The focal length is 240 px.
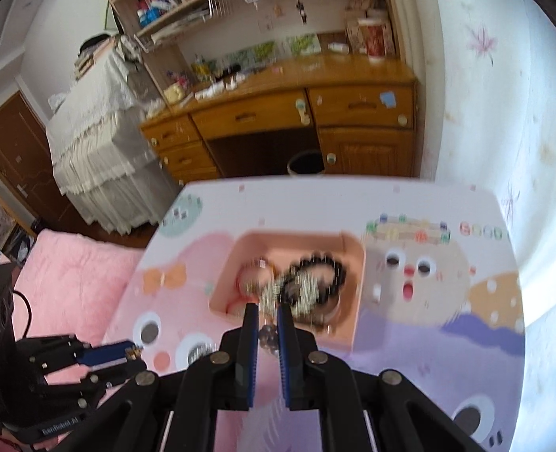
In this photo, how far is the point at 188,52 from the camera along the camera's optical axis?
1.099 m

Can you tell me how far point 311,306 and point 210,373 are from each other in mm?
205

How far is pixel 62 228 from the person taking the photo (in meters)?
2.224

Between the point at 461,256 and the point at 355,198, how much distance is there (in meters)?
0.194

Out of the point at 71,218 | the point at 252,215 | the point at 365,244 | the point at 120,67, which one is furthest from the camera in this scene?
the point at 71,218

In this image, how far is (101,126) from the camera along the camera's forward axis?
3.319ft

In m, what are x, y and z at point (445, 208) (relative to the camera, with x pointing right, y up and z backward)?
(0.266, 0.033, -0.317)

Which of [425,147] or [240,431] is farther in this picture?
[425,147]

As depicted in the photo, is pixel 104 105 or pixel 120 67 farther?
pixel 104 105

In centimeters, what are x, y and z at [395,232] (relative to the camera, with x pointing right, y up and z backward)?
(16.9, -0.6, -32.0)

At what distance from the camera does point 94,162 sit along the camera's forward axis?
115.2 cm

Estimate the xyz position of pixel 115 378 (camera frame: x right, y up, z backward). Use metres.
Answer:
(-0.126, -0.116, -0.127)

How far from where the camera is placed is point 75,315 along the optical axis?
0.571m

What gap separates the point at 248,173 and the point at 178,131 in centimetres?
45.9

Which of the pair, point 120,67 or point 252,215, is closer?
point 252,215

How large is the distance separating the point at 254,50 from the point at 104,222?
68.39 inches

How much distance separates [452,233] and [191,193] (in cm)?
52.0

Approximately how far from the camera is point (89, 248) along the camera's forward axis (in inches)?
31.19

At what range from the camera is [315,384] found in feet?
0.205

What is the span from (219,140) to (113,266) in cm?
70.8

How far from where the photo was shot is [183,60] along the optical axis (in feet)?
3.691

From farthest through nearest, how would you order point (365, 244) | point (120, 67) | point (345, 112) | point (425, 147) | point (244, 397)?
point (120, 67)
point (345, 112)
point (425, 147)
point (365, 244)
point (244, 397)

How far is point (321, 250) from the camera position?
12.78 inches
